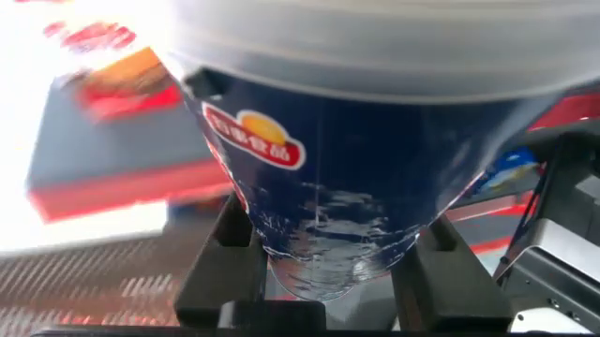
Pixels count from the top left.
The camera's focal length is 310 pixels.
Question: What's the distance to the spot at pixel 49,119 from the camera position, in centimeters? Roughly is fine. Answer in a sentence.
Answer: The spot at pixel 49,119 sits 33cm from the camera.

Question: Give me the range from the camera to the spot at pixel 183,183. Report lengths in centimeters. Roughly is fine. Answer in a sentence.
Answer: The camera sees the spot at pixel 183,183 at a depth of 35cm.

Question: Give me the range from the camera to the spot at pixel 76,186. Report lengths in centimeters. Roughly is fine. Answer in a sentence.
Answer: The distance from the camera to the spot at pixel 76,186 is 33cm.

